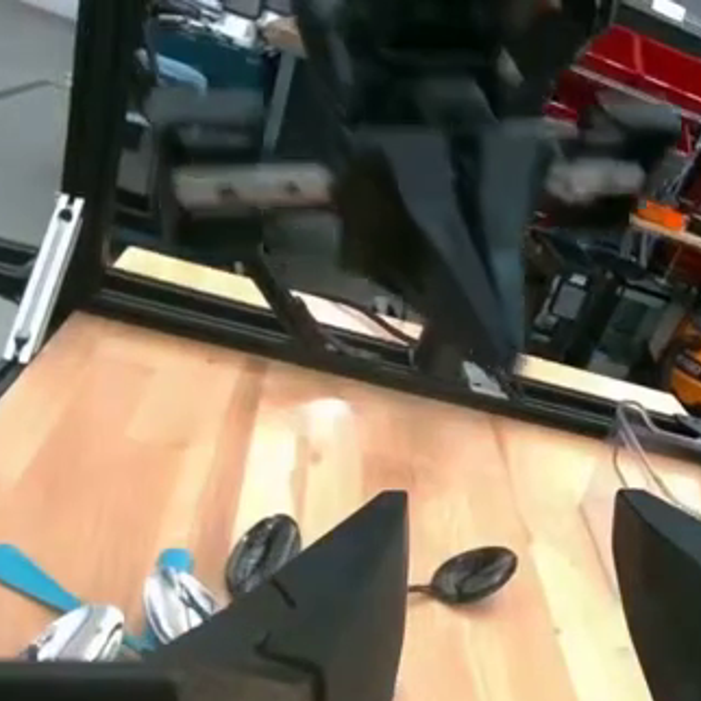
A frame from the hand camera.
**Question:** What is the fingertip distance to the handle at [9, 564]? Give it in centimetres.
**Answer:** Estimated at 38.5 centimetres.

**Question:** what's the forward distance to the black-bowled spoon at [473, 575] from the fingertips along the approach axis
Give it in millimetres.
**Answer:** About 323 millimetres, forward only.

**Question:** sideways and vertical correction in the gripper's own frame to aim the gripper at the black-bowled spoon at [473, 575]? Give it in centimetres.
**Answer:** Move the gripper 1.2 centimetres right and 23.7 centimetres down.

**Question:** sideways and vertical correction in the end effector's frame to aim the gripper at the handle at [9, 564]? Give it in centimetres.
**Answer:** To center the handle at [9, 564] on the tool axis, the gripper moves 25.1 centimetres left and 17.1 centimetres down.

